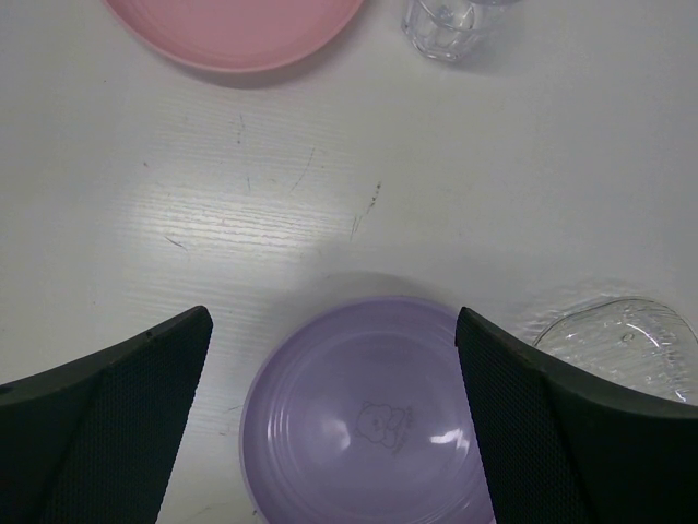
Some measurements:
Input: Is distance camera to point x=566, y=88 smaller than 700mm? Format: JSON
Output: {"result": true}
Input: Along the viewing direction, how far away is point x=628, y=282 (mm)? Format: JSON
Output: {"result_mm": 326}
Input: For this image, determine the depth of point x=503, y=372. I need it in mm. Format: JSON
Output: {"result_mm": 101}
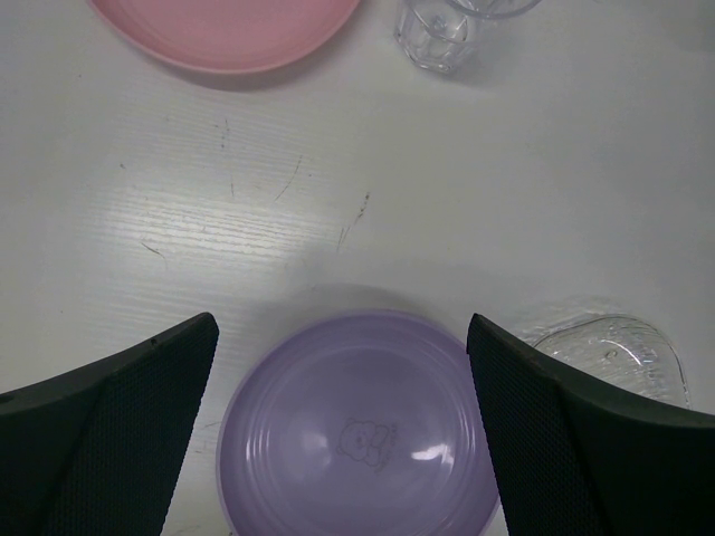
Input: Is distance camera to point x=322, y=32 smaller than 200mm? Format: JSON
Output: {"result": false}
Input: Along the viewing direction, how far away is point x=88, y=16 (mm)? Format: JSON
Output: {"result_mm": 285}
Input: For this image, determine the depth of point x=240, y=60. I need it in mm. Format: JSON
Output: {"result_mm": 291}
